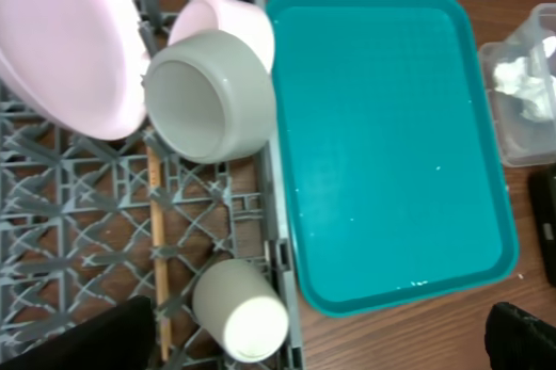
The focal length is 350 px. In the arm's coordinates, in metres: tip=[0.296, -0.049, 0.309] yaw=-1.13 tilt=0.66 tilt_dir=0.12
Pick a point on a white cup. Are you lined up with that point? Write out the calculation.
White cup: at (239, 312)
Spot straight below the gripper: (258, 269)
Error right in the image ≈ -0.018 m
Error up in the image ≈ -0.033 m
Image right, in the arm's axes = (cos(yaw), sin(yaw)) = (cos(-1.13), sin(-1.13)) = (0.427, -0.904)
Image up, in the arm's axes = (-sin(yaw), cos(yaw)) = (0.904, 0.427)
Move = error right · image right + error up · image up = -0.018 · (0.427, -0.904) + (-0.033) · (0.904, 0.427) = (-0.038, 0.002) m
Goal = tip + move = (0.296, -0.049) + (-0.038, 0.002) = (0.258, -0.047) m
Length of the move = √((-0.038)² + 0.002²) = 0.038 m
Lined up (within 0.02 m)? 0.038 ≥ 0.02, so no
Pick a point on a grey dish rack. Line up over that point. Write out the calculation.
Grey dish rack: at (44, 245)
Spot straight below the gripper: (258, 269)
Error right in the image ≈ -0.210 m
Error up in the image ≈ 0.019 m
Image right, in the arm's axes = (cos(yaw), sin(yaw)) = (cos(-1.13), sin(-1.13)) = (0.427, -0.904)
Image up, in the arm's axes = (-sin(yaw), cos(yaw)) = (0.904, 0.427)
Move = error right · image right + error up · image up = -0.210 · (0.427, -0.904) + 0.019 · (0.904, 0.427) = (-0.072, 0.198) m
Goal = tip + move = (0.296, -0.049) + (-0.072, 0.198) = (0.224, 0.149) m
Length of the move = √((-0.072)² + 0.198²) = 0.211 m
Lined up before moving (within 0.02 m)? 0.211 ≥ 0.02, so no
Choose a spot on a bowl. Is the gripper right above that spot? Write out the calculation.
Bowl: at (210, 95)
Spot straight below the gripper: (258, 269)
Error right in the image ≈ -0.048 m
Error up in the image ≈ 0.135 m
Image right, in the arm's axes = (cos(yaw), sin(yaw)) = (cos(-1.13), sin(-1.13)) = (0.427, -0.904)
Image up, in the arm's axes = (-sin(yaw), cos(yaw)) = (0.904, 0.427)
Move = error right · image right + error up · image up = -0.048 · (0.427, -0.904) + 0.135 · (0.904, 0.427) = (0.102, 0.101) m
Goal = tip + move = (0.296, -0.049) + (0.102, 0.101) = (0.398, 0.052) m
Length of the move = √(0.102² + 0.101²) = 0.144 m
Lined up (within 0.02 m)? 0.144 ≥ 0.02, so no
